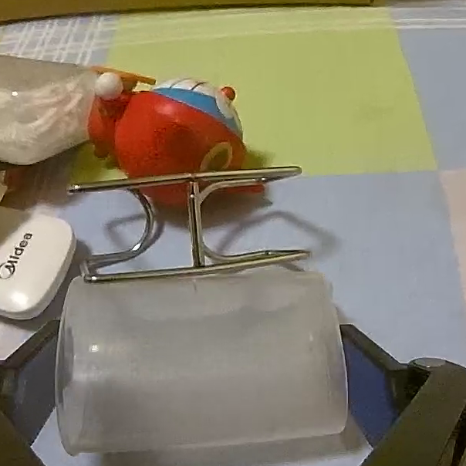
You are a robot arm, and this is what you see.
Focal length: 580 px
Which side of centre would the white charger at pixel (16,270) appear on in a copy of this photo wrongly mirrored left-to-right once, left or right? right
To widen the gap between the white charger and the frosted plastic cup by moving only the frosted plastic cup, should it be shoved left or right in the image? right
In standard image coordinates, where y grows downward, which of the white charger or the frosted plastic cup has the smaller y value? the white charger
If the two were slid sideways, each keeping its distance from the camera, until they overlapped in the picture, which of the frosted plastic cup or the white charger would be partly hidden? the white charger
